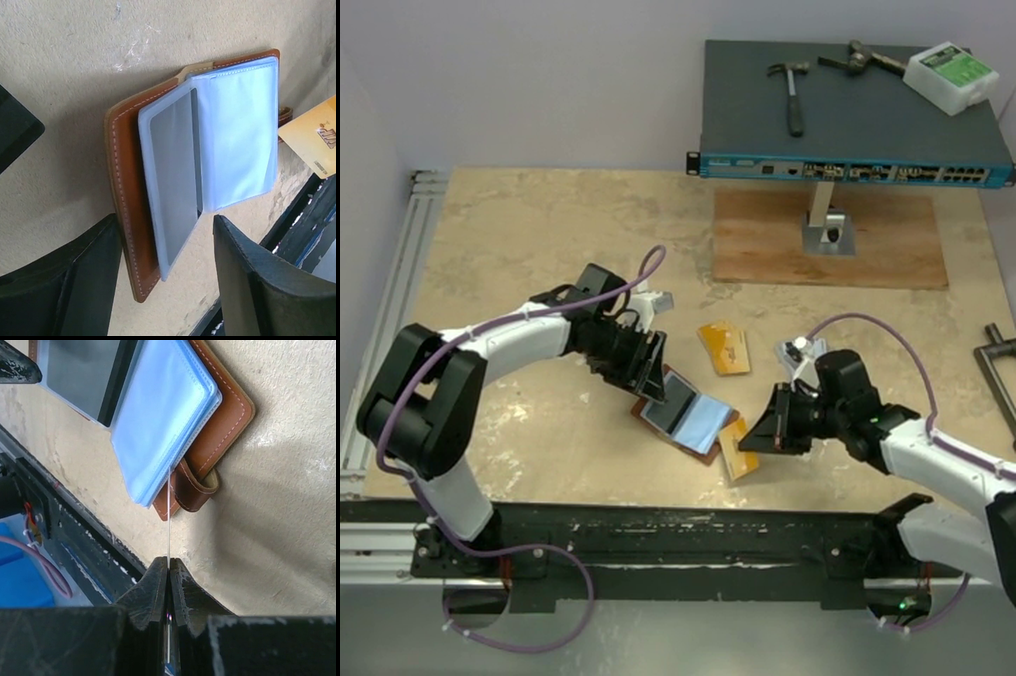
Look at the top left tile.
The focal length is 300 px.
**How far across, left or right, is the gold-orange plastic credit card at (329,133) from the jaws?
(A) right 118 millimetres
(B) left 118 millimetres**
A

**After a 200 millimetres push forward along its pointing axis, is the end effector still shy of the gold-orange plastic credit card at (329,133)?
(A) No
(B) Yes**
A

